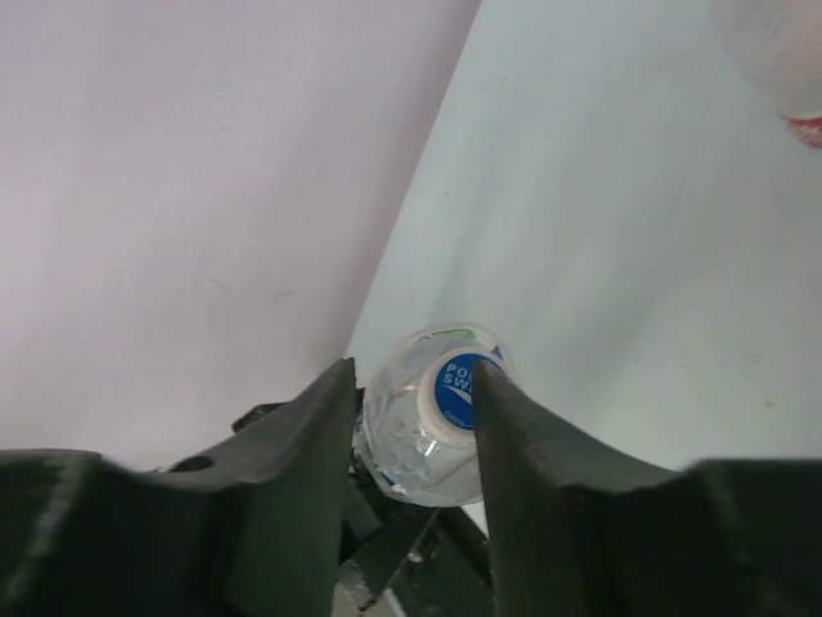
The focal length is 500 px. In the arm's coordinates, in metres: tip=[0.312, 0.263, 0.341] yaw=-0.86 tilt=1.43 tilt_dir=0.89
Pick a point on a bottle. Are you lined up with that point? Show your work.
Bottle: pixel (415, 442)
Going straight down, the gripper lands at: (802, 469)
Gap right in the picture ~ -0.032 m
Gap up in the picture ~ -0.014 m (as if seen from straight overhead; perspective puts the point's pixel above the landing spot)
Picture right, in the arm's axes = (cos(yaw), sin(yaw)) = (cos(-0.86), sin(-0.86)) = (0.652, -0.758)
Picture up, in the arm's axes = (-sin(yaw), cos(yaw)) = (0.758, 0.652)
Move = gap right * picture right + gap up * picture up = -0.032 * (0.652, -0.758) + (-0.014) * (0.758, 0.652) = (-0.031, 0.015) m
Target = tip + move = (0.312, 0.263) + (-0.031, 0.015) = (0.281, 0.278) m
Distance to move = sqrt((-0.031)**2 + 0.015**2) = 0.034 m
Lined up (within 0.02 m)? 0.034 >= 0.02, so no
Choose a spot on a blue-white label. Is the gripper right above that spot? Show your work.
Blue-white label: pixel (455, 378)
Going straight down, the gripper lands at: (802, 469)
Gap right in the picture ~ -0.004 m
Gap up in the picture ~ 0.003 m
Picture right, in the arm's axes = (cos(yaw), sin(yaw)) = (cos(-0.86), sin(-0.86)) = (0.652, -0.758)
Picture up, in the arm's axes = (-sin(yaw), cos(yaw)) = (0.758, 0.652)
Move = gap right * picture right + gap up * picture up = -0.004 * (0.652, -0.758) + 0.003 * (0.758, 0.652) = (0.000, 0.005) m
Target = tip + move = (0.312, 0.263) + (0.000, 0.005) = (0.312, 0.268) m
Distance to move = sqrt(0.000**2 + 0.005**2) = 0.005 m
Lined up (within 0.02 m)? 0.005 < 0.02, so yes
